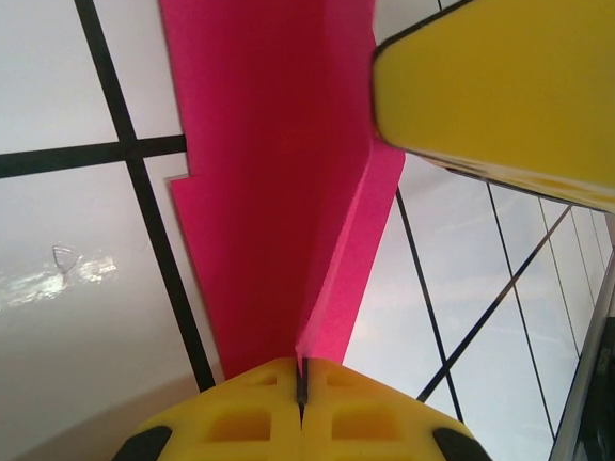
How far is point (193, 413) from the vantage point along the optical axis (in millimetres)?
68

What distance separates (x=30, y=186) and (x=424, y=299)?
13.5cm

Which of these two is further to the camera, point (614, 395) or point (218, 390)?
point (614, 395)

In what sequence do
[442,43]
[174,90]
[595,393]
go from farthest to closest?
[595,393] > [174,90] > [442,43]

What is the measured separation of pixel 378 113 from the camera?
7.0 centimetres

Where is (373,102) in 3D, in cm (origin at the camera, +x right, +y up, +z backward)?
(1.1, 2.1, -7.1)

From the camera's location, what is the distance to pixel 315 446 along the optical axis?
6.0cm

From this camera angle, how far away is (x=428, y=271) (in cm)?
16.9

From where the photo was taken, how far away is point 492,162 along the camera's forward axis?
62mm

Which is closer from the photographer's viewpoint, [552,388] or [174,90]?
[174,90]

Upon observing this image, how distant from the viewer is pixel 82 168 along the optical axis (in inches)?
3.02

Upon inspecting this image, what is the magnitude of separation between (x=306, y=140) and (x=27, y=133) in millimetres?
68

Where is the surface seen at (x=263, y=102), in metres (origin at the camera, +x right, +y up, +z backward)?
(-0.012, 0.033, -0.110)

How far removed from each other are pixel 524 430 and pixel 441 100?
21.8 cm

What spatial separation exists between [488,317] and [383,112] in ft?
0.556

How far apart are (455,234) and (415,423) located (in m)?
0.141

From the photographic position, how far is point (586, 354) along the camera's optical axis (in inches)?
13.58

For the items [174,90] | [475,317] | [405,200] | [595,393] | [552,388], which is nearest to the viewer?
[174,90]

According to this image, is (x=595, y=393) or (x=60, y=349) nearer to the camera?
(x=60, y=349)

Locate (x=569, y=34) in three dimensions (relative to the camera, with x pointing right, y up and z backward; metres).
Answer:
(0.033, 0.024, -0.053)

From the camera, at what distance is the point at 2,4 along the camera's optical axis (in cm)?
7.1

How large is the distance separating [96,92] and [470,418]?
17.8cm

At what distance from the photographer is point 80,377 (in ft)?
0.234
